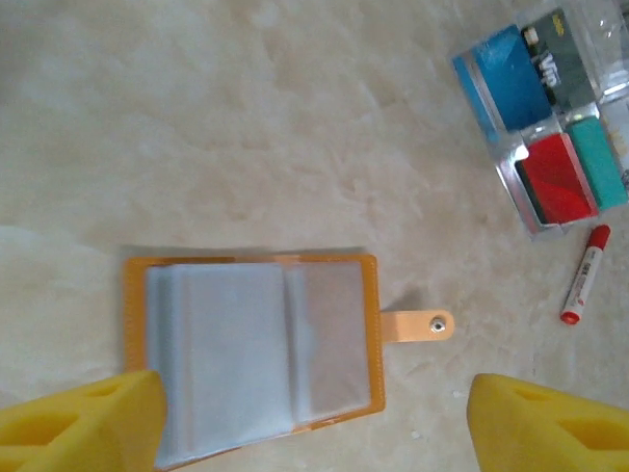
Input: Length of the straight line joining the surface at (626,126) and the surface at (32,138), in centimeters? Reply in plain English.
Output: A string stretched from the surface at (626,126) to the surface at (32,138) would measure 44.8 centimeters.
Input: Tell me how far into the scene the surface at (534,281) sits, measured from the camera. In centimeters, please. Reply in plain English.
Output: The surface at (534,281) appears at a camera distance of 40.3 centimeters.
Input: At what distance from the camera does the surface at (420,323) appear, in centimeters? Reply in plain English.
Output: From the lens, the surface at (420,323) is about 28.7 centimeters away.
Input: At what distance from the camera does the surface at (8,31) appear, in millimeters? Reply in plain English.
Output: Relative to the camera, the surface at (8,31) sits at a depth of 187 millimeters.
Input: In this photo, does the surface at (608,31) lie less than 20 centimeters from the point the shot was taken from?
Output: no
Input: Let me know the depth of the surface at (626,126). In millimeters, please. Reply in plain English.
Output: The distance between the lens and the surface at (626,126) is 363 millimeters.
